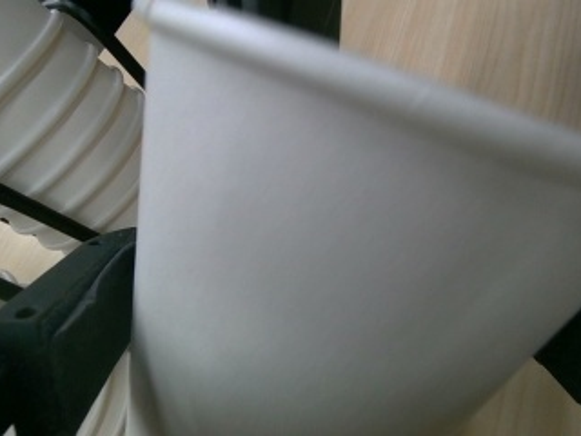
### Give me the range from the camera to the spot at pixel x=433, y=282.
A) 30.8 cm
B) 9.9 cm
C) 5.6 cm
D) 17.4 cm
C)

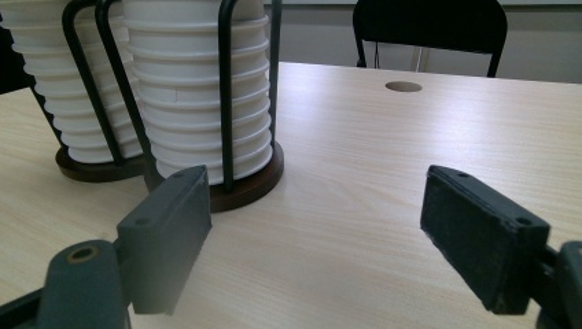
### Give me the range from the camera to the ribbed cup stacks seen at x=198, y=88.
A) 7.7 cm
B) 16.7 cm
B)

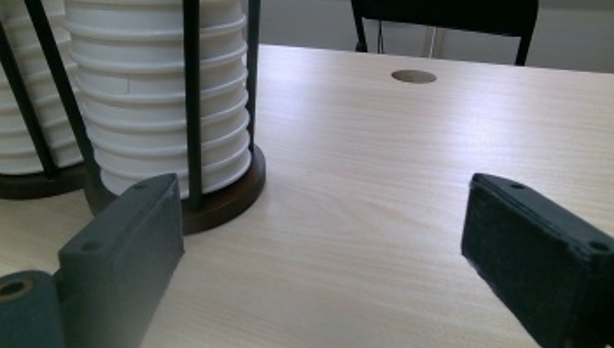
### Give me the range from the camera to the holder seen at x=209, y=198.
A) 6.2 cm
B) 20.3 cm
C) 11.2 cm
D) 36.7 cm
B)

